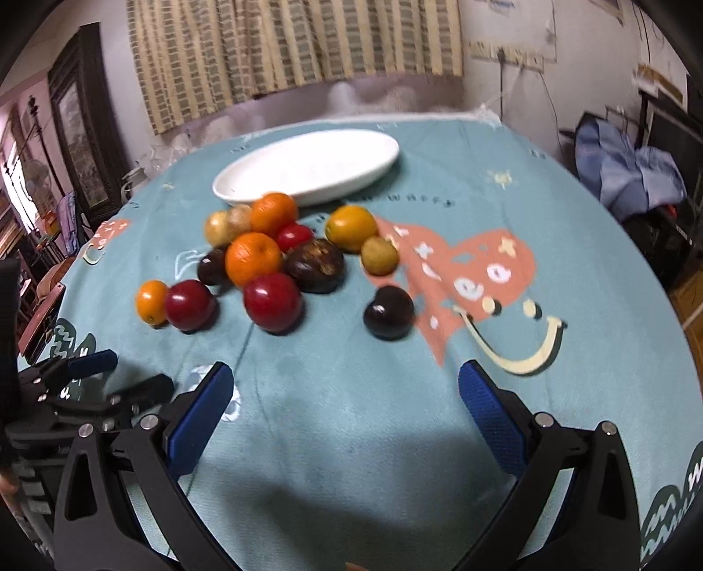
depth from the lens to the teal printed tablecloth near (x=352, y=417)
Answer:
129 mm.
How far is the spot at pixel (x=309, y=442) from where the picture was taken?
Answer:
121 mm.
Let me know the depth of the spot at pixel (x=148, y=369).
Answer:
162 mm.
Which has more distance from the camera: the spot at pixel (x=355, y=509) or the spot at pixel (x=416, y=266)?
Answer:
The spot at pixel (x=416, y=266).
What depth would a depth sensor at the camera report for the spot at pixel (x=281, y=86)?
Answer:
762 mm.
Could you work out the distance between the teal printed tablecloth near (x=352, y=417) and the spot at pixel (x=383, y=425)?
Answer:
17 mm.
